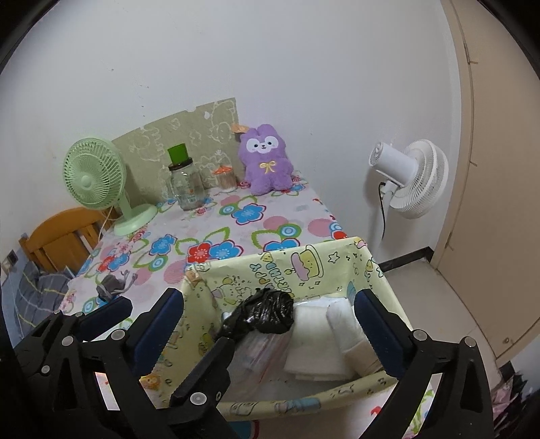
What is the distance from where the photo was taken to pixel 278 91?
540 millimetres

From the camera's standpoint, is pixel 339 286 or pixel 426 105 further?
pixel 426 105

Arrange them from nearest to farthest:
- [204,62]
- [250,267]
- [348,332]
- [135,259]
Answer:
[348,332], [250,267], [135,259], [204,62]

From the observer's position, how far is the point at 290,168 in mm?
567

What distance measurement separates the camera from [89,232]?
65.3cm

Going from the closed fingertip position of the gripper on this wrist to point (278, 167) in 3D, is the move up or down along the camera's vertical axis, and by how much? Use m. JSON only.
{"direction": "up", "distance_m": 0.210}

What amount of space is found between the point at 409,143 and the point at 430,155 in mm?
266

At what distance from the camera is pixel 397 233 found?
96.5 centimetres

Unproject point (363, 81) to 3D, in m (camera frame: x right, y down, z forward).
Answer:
(0.332, -0.522, 0.526)

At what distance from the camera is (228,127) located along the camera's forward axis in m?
0.587

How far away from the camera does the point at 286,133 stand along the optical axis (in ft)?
2.037

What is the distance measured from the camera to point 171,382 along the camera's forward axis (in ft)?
0.386

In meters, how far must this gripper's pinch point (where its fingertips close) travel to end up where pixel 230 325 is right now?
0.101

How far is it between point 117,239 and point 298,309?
58.3 cm

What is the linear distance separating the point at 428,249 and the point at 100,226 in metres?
1.830

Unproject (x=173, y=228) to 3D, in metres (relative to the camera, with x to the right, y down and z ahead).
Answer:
(-0.244, -0.007, 0.499)

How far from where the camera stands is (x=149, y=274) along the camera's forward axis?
367mm

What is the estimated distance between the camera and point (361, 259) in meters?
0.197

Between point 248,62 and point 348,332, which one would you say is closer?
point 348,332

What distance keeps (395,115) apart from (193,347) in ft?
2.953

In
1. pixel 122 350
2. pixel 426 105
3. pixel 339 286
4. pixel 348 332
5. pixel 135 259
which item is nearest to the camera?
pixel 122 350

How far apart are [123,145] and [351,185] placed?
0.862 metres

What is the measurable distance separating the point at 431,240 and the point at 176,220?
1373mm

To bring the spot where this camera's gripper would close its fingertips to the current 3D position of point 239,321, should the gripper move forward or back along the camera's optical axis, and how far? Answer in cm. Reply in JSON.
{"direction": "forward", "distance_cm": 6.4}

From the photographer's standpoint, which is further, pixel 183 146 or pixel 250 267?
pixel 183 146

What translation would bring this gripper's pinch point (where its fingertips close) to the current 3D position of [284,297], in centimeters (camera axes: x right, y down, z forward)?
(1.5, 3.0, 7.2)

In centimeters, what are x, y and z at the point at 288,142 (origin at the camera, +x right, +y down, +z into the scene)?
(6.5, -29.2, 63.9)
